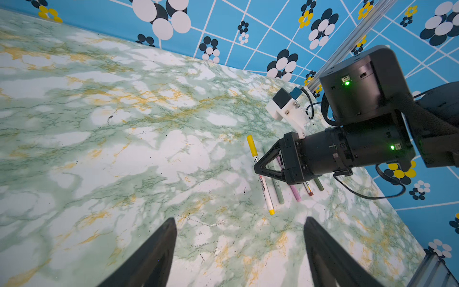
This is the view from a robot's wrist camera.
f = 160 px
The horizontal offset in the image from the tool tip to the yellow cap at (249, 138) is 3 cm to the right.
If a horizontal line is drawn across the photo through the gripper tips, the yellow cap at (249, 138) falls above it.
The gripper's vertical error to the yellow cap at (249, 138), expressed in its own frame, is 8 cm down.
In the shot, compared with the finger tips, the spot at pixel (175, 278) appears lower.
